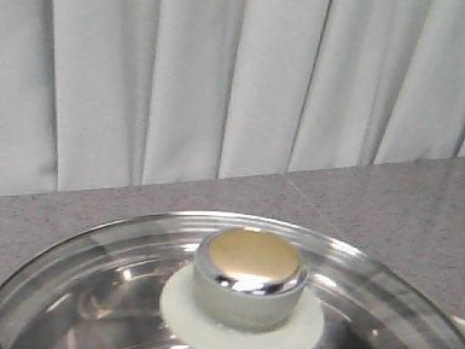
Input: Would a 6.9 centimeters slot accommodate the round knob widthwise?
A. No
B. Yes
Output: B.
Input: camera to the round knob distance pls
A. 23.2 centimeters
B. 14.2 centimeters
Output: A.
